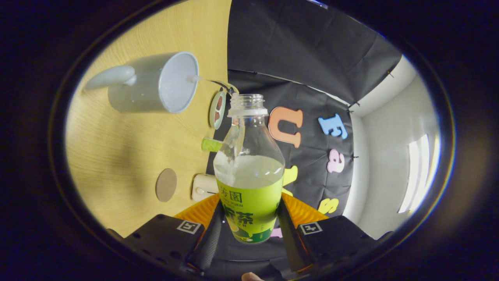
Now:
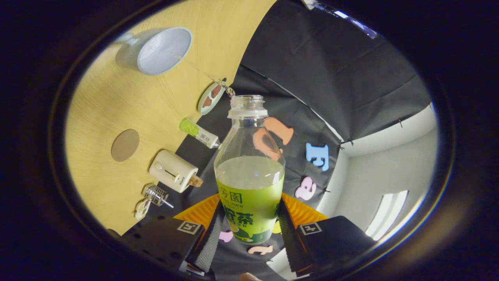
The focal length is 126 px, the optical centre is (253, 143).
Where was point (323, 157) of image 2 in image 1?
[338, 126]
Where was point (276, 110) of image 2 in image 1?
[278, 99]
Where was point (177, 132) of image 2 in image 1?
[201, 154]
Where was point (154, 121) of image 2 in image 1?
[181, 152]
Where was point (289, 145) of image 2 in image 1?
[303, 127]
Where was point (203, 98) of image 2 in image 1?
[212, 114]
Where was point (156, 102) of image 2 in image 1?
[176, 134]
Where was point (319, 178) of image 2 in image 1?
[343, 146]
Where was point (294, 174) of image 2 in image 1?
[319, 151]
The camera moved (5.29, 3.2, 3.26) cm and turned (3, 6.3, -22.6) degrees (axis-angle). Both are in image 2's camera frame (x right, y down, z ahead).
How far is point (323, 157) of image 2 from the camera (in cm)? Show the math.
In image 1: (338, 126)
Lens distortion: too large to triangulate
Depth by eye ≈ 115.0 cm
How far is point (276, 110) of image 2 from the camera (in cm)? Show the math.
In image 1: (278, 99)
Lens distortion: too large to triangulate
Depth by eye ≈ 93.0 cm
